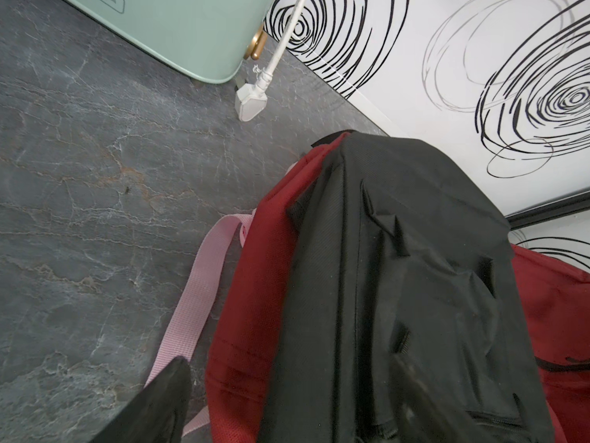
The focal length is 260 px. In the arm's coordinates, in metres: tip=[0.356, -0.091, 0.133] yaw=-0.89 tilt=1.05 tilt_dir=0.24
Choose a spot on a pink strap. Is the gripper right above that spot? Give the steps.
Pink strap: at (185, 328)
Going straight down, the gripper lands at: (183, 357)
Offset right in the picture ≈ -0.003 m
Offset up in the picture ≈ 0.018 m
Picture right, in the arm's axes = (cos(yaw), sin(yaw)) = (cos(-0.89), sin(-0.89)) = (0.629, -0.777)
Picture up, in the arm's axes = (-sin(yaw), cos(yaw)) = (0.777, 0.629)
Move = offset right * picture right + offset up * picture up = -0.003 * (0.629, -0.777) + 0.018 * (0.777, 0.629) = (0.012, 0.014) m
New position = tip + move = (0.356, -0.091) + (0.012, 0.014) = (0.368, -0.077) m
Length of the move = sqrt(0.012^2 + 0.014^2) = 0.018 m
Lined up (within 0.02 m)? 0.018 < 0.02, so yes
